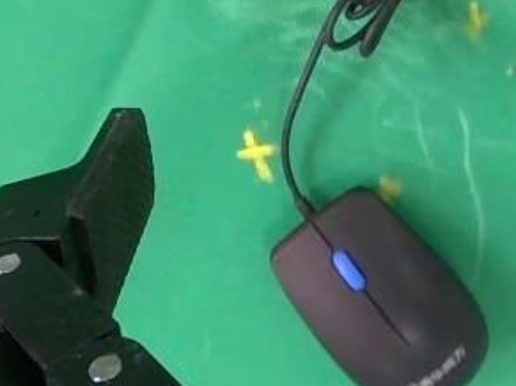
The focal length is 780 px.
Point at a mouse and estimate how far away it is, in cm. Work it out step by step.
Pixel: (387, 307)
Opposite edges: (328, 351), (439, 256)
Span in the image = sqrt((439 - 328)^2 + (351 - 256)^2) = 146 px
True span: about 6.0 cm
Depth = focal length * true span / span in the image = 780 * 6.0 / 146 = 32.1 cm
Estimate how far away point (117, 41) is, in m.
0.27
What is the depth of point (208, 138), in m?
0.29
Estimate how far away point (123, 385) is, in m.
0.08
